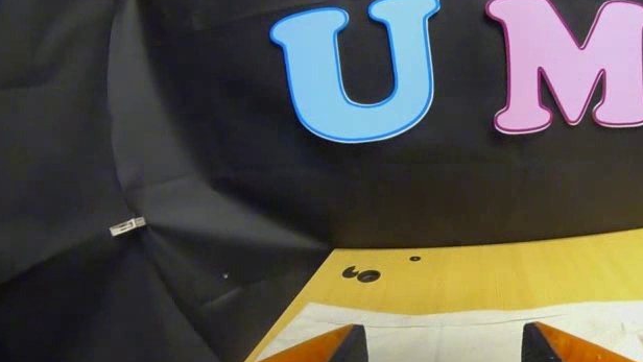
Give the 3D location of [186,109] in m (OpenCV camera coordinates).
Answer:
(-0.362, -0.197, 0.798)

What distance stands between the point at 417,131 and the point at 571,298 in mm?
489

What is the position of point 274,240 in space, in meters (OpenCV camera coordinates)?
(-0.136, 0.178, 0.895)

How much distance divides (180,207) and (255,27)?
0.544 m

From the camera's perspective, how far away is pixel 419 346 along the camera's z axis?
46.4cm

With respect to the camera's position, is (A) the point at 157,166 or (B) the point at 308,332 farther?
(A) the point at 157,166

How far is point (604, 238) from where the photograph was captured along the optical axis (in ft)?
1.955

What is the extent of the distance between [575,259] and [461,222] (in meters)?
0.290

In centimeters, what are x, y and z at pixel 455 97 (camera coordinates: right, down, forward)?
(25.1, -18.7, 58.8)

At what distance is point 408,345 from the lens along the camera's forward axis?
474mm

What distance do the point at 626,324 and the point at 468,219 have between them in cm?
44.9

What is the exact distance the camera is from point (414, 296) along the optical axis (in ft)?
2.022

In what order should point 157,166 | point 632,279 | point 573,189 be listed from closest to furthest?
point 632,279 → point 573,189 → point 157,166

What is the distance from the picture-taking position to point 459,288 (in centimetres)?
60.2

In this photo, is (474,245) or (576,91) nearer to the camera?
(576,91)

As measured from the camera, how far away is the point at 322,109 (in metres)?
0.669

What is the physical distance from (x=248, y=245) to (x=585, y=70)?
93.8 centimetres

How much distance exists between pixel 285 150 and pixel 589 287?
0.727m

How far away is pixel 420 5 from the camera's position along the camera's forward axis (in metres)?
0.527

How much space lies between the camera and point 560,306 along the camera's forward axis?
1.418ft

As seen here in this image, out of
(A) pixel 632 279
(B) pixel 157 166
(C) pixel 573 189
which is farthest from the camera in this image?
(B) pixel 157 166

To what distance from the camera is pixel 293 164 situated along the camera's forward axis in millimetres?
772

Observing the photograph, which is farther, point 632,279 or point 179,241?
point 179,241
